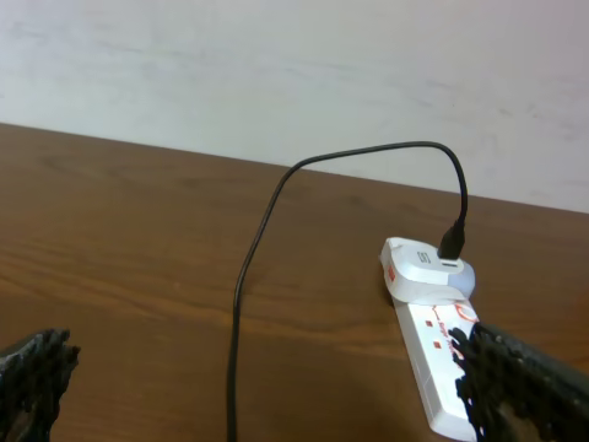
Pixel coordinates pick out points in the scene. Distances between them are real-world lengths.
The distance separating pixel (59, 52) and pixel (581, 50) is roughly 0.691 metres.
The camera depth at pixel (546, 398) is 0.072 metres.
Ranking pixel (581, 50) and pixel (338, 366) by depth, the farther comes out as pixel (581, 50).
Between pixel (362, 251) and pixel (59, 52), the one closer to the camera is pixel (362, 251).
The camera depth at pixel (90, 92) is 0.558 metres.
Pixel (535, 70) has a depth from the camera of 0.544 metres.
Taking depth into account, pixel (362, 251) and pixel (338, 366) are 0.159 metres apart.
